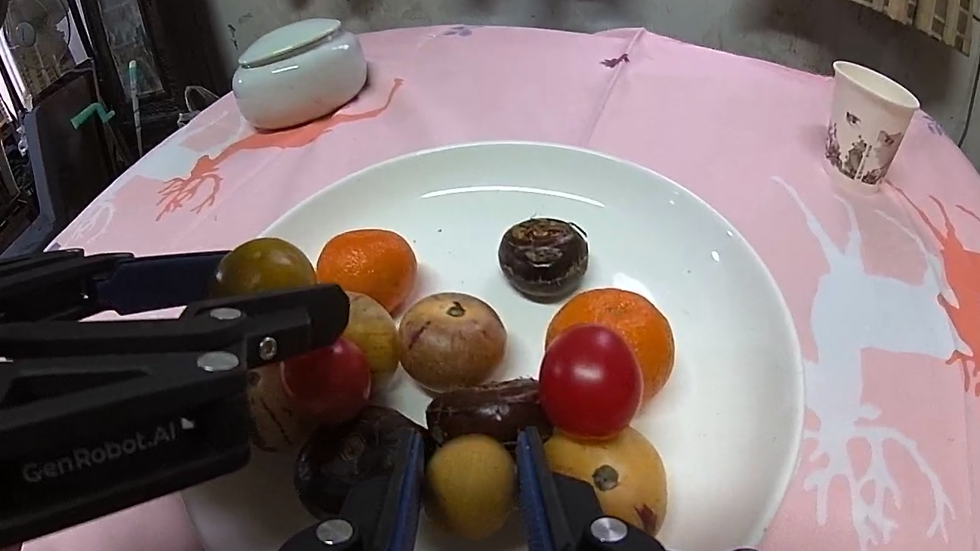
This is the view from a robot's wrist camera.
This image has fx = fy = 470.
Q1. How far should the small yellow fruit @ (468, 481) move left/right, up/down and forward/back, in the camera's frame, to reach where the cherry tomato @ (589, 379) is? (in centimeters) Round it.
A1. right 3, up 2, forward 1

Q2. Is the cherry tomato @ (589, 379) over 6 cm across?
A2. no

